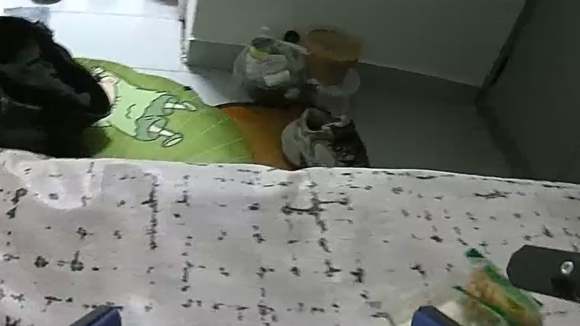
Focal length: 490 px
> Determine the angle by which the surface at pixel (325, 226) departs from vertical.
roughly 90 deg
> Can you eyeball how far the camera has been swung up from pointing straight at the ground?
roughly 47 deg
